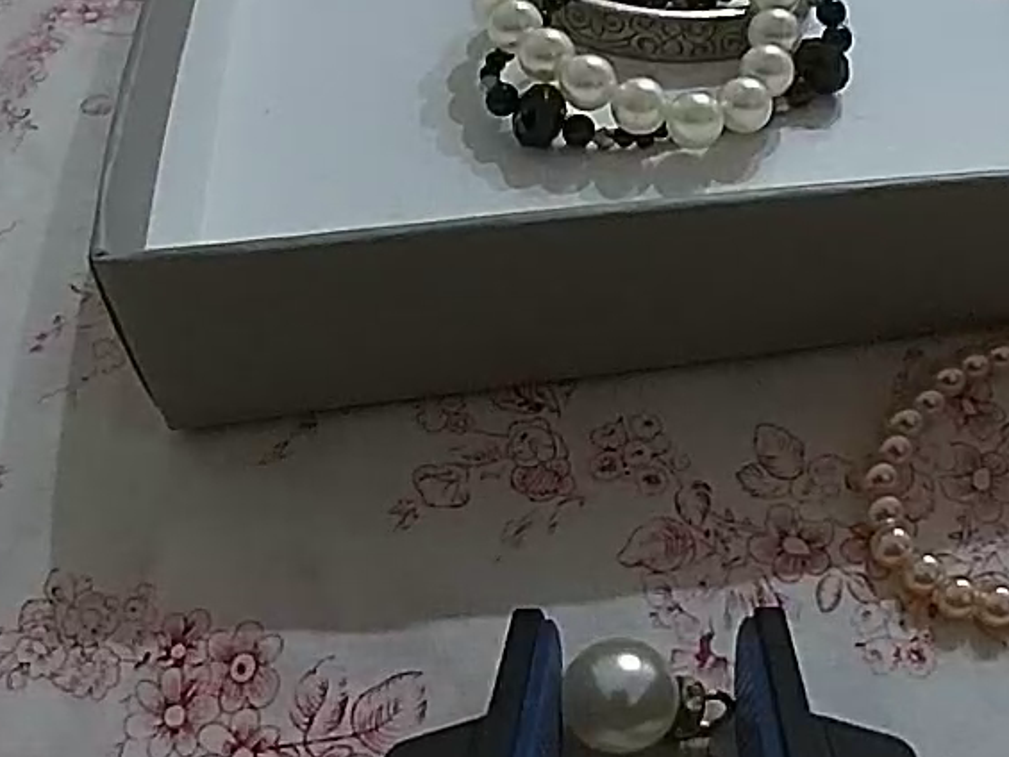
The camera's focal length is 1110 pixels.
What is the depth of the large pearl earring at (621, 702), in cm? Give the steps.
Actual size ≈ 1.3 cm
Edge pixels: (621, 638), (621, 756)
Size in the image = 756 − 638 = 118 px
Distance = focal length × actual size ÷ size in the image = 1110 × 1.3 ÷ 118 = 12.2 cm
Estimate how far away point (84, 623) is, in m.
0.127
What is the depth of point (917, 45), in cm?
21.2
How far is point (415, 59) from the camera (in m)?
0.201
